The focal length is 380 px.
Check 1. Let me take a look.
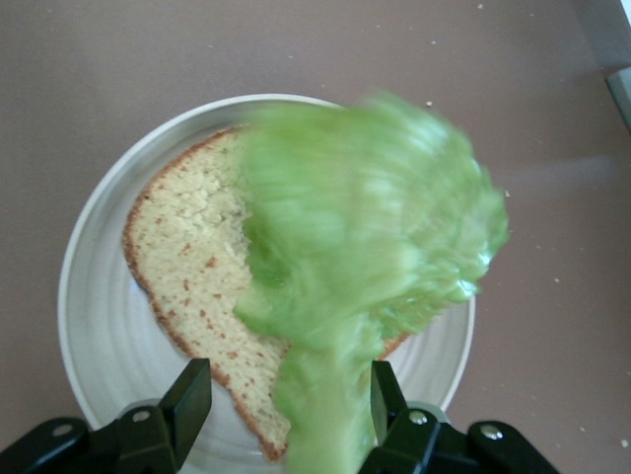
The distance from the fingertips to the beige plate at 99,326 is 9.2 cm.
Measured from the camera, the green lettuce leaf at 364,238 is 15.6 cm away.
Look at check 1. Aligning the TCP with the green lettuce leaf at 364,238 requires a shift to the right.
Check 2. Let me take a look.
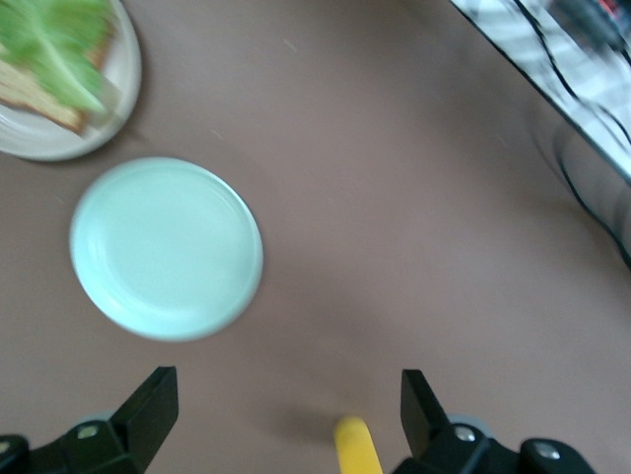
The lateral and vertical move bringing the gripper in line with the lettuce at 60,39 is 22.8 cm to the left and 22.2 cm up.
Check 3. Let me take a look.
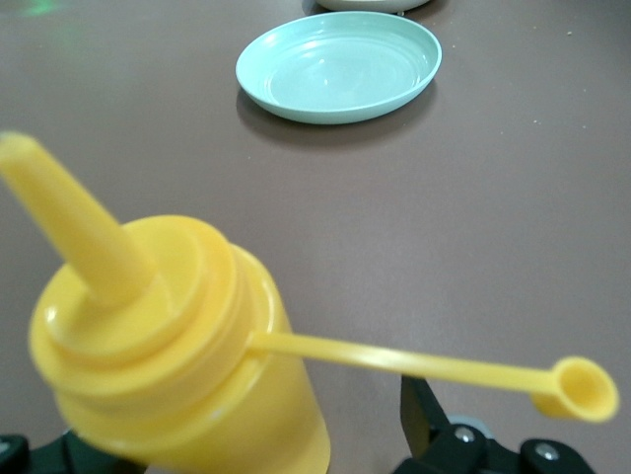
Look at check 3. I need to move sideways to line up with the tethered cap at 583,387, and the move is 5.9 cm to the right.
